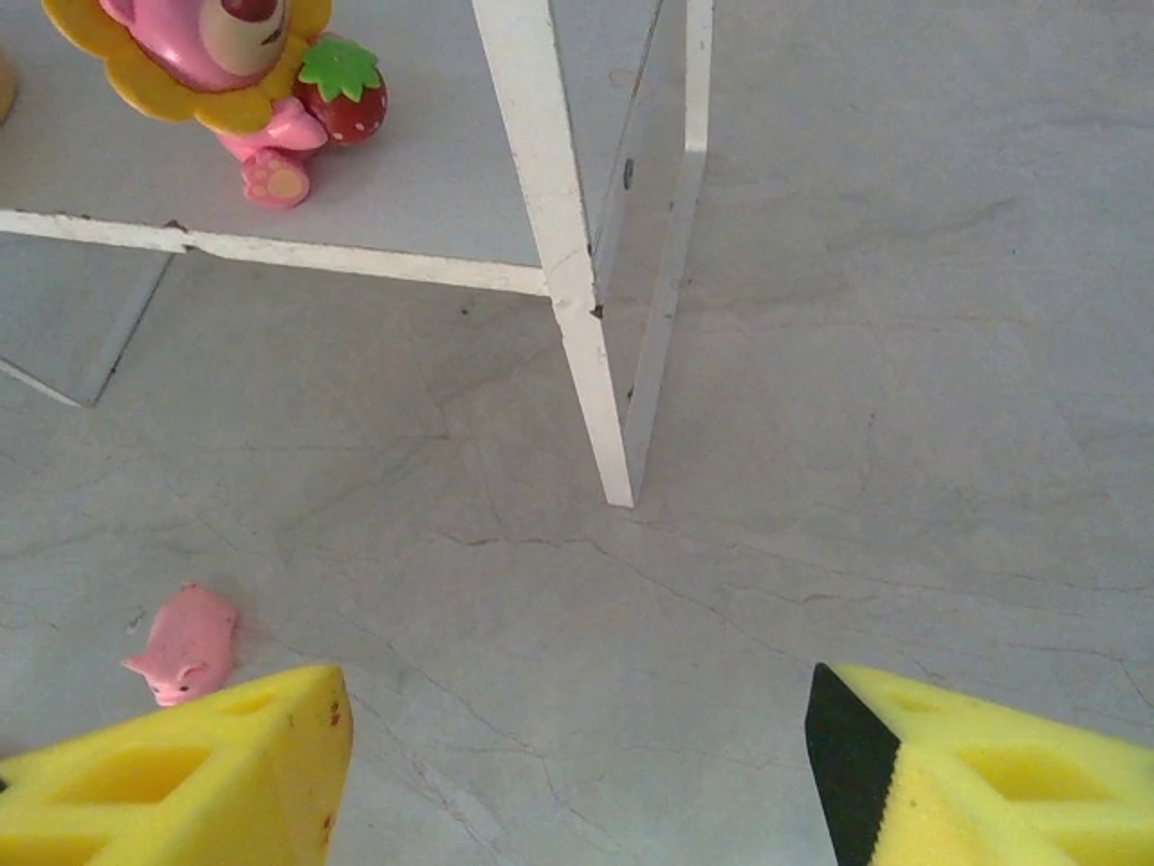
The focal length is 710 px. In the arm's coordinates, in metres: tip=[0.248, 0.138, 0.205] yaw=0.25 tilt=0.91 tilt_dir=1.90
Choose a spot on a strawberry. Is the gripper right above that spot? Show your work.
Strawberry: at (348, 109)
Going straight down, the gripper lands at: (631, 750)
Gap right in the picture ~ -0.052 m
Gap up in the picture ~ 0.129 m
Picture right, in the arm's axes = (cos(yaw), sin(yaw)) = (cos(0.25), sin(0.25)) = (0.969, 0.247)
Picture up, in the arm's axes = (-sin(yaw), cos(yaw)) = (-0.247, 0.969)
Move = gap right * picture right + gap up * picture up = -0.052 * (0.969, 0.247) + 0.129 * (-0.247, 0.969) = (-0.082, 0.112) m
Target = tip + move = (0.248, 0.138) + (-0.082, 0.112) = (0.166, 0.250) m
Length of the move = sqrt((-0.082)**2 + 0.112**2) = 0.139 m
Lined up (within 0.02 m)? 0.139 >= 0.02, so no
